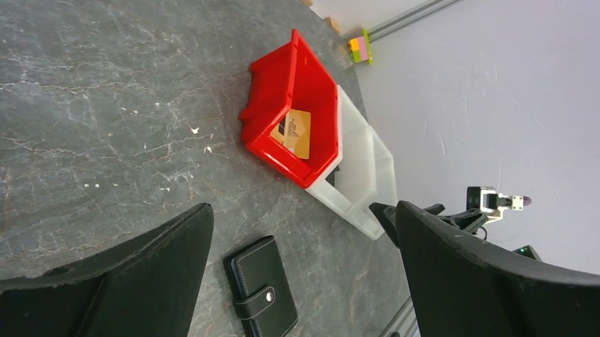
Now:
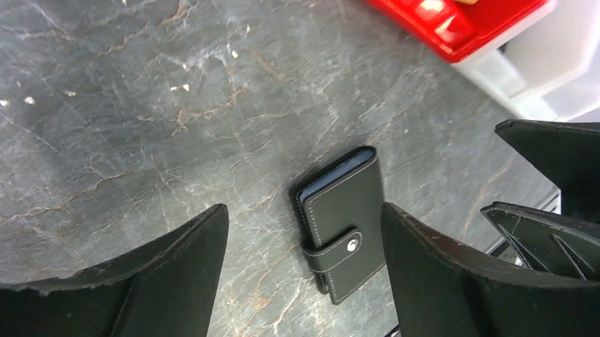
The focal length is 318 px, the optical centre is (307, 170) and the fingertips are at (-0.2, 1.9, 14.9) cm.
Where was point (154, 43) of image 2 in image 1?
[155, 166]
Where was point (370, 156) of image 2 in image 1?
[270, 238]
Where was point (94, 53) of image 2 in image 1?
[129, 167]
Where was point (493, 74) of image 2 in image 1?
[330, 196]
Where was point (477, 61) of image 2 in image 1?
[318, 188]
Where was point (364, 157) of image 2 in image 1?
[267, 239]
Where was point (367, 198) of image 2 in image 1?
[273, 266]
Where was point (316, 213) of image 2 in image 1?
[243, 269]
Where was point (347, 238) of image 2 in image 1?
[265, 290]
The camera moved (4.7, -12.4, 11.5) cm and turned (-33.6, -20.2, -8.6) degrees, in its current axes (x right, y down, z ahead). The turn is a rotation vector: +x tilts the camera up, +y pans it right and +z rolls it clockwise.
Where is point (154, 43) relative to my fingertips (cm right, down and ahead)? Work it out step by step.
Match in image 1: (155, 166)
Lens distortion: small
With the camera's turn undone = (155, 166) rotated by (33.6, 20.2, 8.6) degrees = (280, -55)
Parallax in x = 280 - 154 = 126 px
Pixels from centre = 280 - 307 = -27 px
Depth = (focal length · move right - pixels from centre · move ahead) / parallax = (318 · 4.7 - (-27) · 11.5) / 126 = (1494.6 - (-310.5)) / 126 = 1805.1 / 126 = 14.3 cm
Right of the camera = (x - centre x) · depth / focal length = (154 - 307) · 14.3 / 318 = -6.9 cm
Down from the camera = (y - centre y) · depth / focal length = (43 - 170) · 14.3 / 318 = -5.7 cm
Offset = (right, down, depth) - fingertips = (-6.9, -5.7, 14.3) - (-0.2, 1.9, 14.9) = (-6.7, -7.6, -0.6) cm
Between the fingers? no
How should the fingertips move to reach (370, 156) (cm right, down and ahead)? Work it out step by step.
Match in image 1: (270, 238)
Lens distortion: small
With the camera's turn undone = (270, 238) rotated by (33.6, 20.2, 8.6) degrees = (393, 45)
Parallax in y = 45 - 156 = -111 px
Pixels from centre = 45 - 170 = -125 px
Depth = (focal length · move down - pixels from centre · move ahead) / parallax = (318 · (-12.4) - (-125) · 11.5) / (-111) = (-3943.2 - (-1437.5)) / (-111) = -2505.7 / (-111) = 22.6 cm
Right of the camera = (x - centre x) · depth / focal length = (370 - 307) · 22.6 / 318 = 4.5 cm
Down from the camera = (y - centre y) · depth / focal length = (156 - 170) · 22.6 / 318 = -1.0 cm
Offset = (right, down, depth) - fingertips = (4.5, -1.0, 22.6) - (-0.2, 1.9, 14.9) = (4.7, -2.9, 7.7) cm
Between the fingers? no
